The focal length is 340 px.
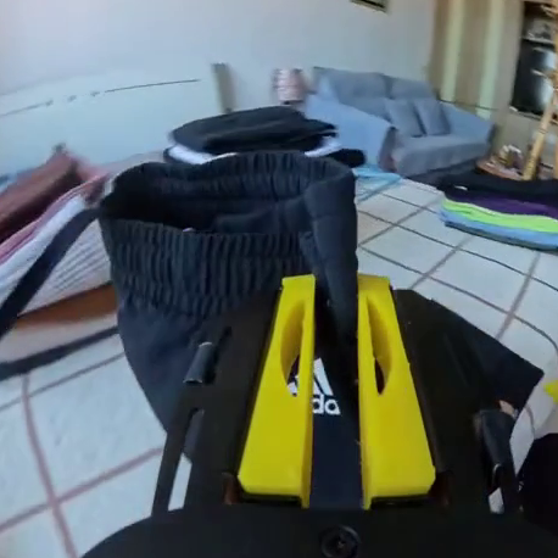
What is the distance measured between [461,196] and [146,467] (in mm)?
1247

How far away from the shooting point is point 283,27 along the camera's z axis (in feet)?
9.07

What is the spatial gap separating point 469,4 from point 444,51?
856 mm

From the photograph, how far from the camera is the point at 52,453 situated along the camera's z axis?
471 millimetres

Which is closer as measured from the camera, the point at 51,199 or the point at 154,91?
the point at 51,199

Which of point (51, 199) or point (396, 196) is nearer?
point (51, 199)

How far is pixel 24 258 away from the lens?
54.0 centimetres

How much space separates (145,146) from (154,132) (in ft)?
0.45

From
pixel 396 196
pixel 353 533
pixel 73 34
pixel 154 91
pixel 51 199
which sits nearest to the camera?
pixel 353 533

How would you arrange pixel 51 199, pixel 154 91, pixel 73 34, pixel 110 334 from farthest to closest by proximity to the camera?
pixel 154 91
pixel 73 34
pixel 110 334
pixel 51 199

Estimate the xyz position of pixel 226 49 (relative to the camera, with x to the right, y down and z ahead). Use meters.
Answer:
(-0.509, -1.981, 2.593)

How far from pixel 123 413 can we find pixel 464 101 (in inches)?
222.24

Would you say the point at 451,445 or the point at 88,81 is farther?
the point at 88,81

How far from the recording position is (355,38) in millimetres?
3274

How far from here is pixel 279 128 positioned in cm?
74.8

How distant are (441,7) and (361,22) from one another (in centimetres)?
186.5

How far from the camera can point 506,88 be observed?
12.143 ft

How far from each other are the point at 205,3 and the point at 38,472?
125.13 inches

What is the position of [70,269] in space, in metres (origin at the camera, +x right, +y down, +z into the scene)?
(-0.398, -0.018, 0.591)

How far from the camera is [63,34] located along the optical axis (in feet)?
5.97

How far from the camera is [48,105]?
2.00 m

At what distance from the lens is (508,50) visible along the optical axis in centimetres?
338.9

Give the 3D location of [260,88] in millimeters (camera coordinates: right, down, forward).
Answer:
(-215, -1792, 2965)
